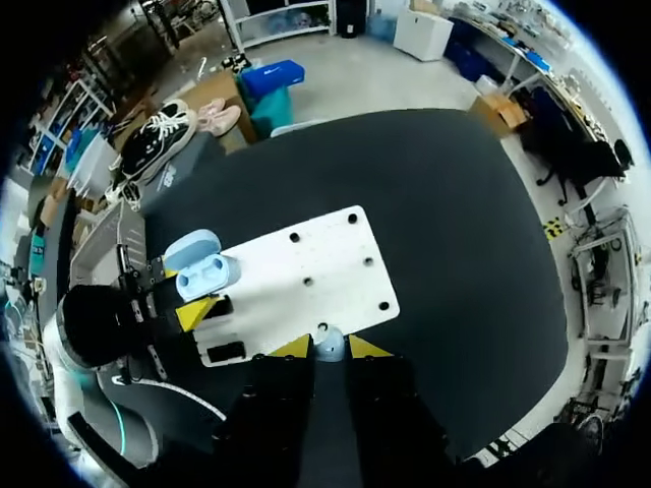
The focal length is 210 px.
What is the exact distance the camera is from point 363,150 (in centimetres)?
31.8

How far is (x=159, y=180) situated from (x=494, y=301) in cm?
87.9

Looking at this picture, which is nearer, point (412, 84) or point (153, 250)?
point (153, 250)

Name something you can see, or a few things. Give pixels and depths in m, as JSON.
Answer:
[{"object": "small pale earbud", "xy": [329, 348], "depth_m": 0.112}]

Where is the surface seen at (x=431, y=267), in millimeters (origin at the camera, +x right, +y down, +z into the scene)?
(142, 18, 276)

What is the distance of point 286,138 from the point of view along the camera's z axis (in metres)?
0.332

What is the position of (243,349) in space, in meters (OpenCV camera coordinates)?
(-0.114, 0.124, 0.248)

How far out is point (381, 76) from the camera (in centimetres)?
135.9

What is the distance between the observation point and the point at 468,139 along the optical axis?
0.321 meters

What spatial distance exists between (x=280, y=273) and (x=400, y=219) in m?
0.182

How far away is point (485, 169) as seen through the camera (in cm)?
30.5

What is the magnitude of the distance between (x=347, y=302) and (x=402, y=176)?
0.208 metres

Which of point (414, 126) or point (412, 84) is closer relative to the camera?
point (414, 126)

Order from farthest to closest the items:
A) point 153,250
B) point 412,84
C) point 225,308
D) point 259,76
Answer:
1. point 412,84
2. point 259,76
3. point 153,250
4. point 225,308

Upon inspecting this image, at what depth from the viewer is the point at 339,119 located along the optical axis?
13.25 inches

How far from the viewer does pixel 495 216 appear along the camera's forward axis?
286 millimetres

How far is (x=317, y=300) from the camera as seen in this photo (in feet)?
0.876

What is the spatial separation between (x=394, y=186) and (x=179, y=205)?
37.6 cm
